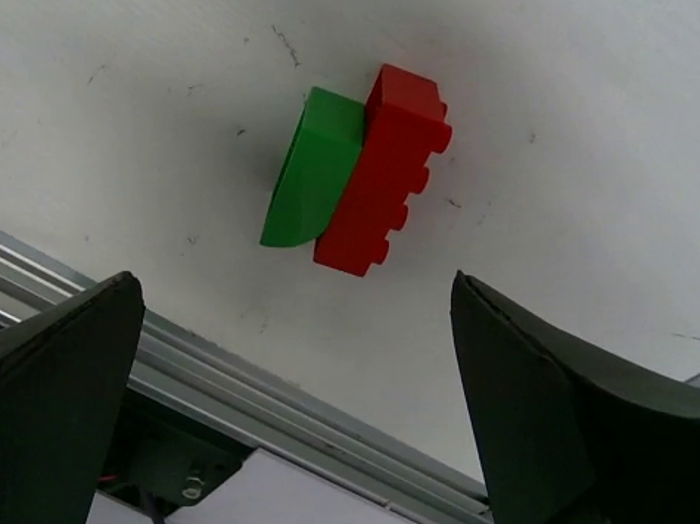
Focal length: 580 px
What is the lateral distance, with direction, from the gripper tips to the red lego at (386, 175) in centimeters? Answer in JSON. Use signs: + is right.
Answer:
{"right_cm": 2.6}
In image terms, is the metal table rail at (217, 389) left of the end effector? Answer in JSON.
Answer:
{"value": true}
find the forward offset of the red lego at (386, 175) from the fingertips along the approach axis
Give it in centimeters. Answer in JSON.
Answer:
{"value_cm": 4.0}
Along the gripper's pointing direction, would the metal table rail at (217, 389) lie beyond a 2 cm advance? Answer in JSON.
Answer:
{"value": true}
